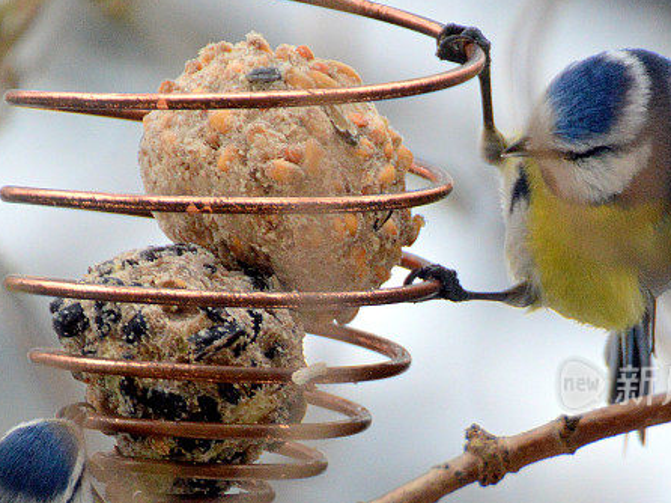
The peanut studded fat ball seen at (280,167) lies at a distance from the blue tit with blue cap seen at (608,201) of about 12.2 cm.
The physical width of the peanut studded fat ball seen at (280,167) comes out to 6.8 cm.
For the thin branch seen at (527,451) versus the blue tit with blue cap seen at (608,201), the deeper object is the blue tit with blue cap.
